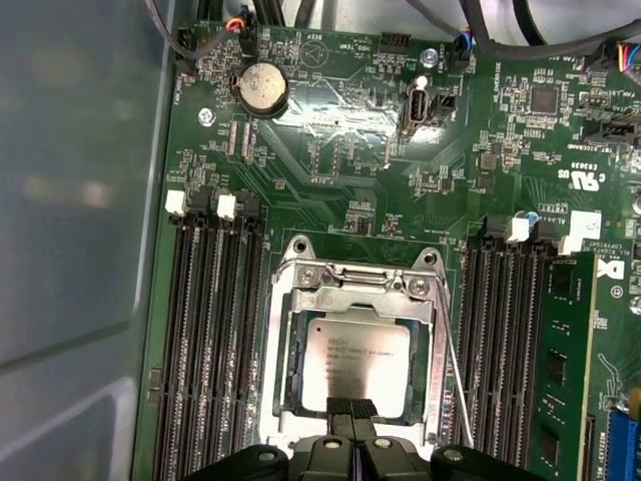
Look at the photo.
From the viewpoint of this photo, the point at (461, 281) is 169 mm away.
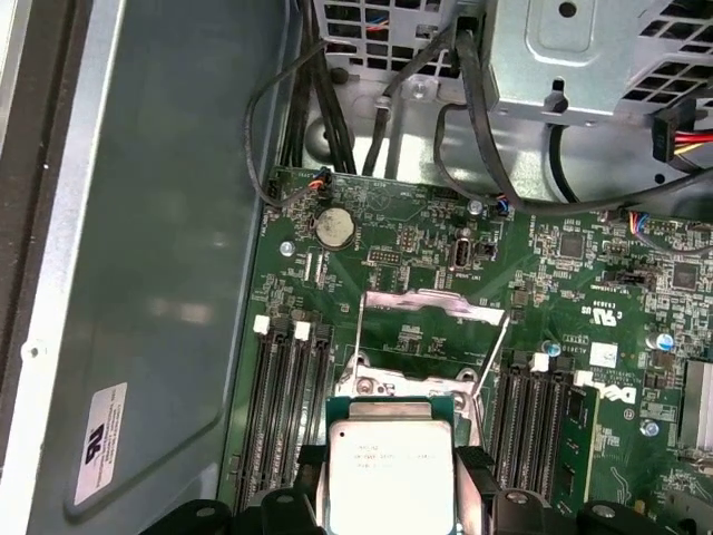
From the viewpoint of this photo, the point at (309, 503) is 105 mm away.
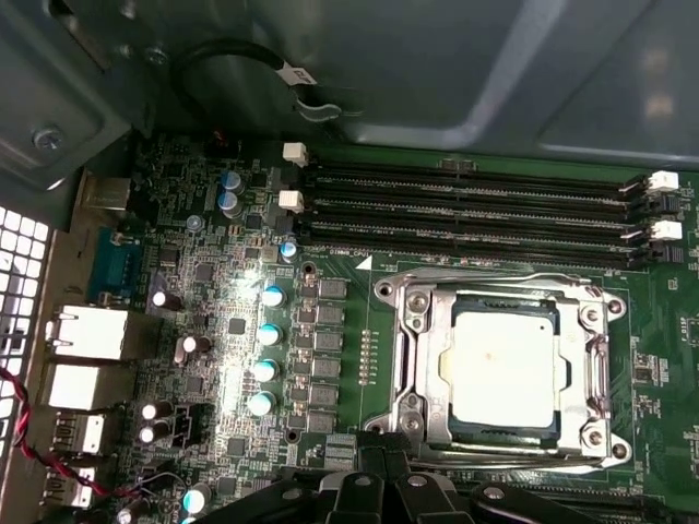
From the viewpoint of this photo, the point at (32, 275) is 137 mm away.
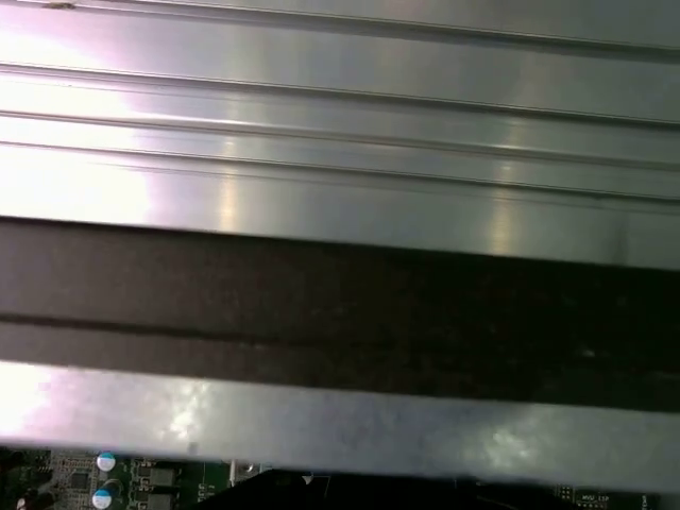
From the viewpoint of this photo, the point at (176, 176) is 206 mm away.
